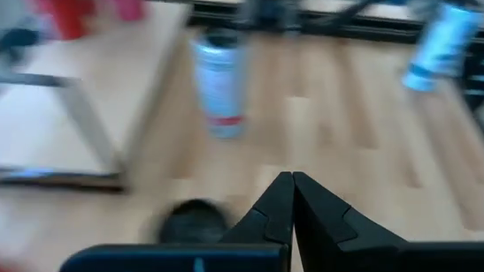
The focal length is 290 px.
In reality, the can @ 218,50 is 2.2 inches wide.
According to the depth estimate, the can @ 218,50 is 11.8 inches from the camera.
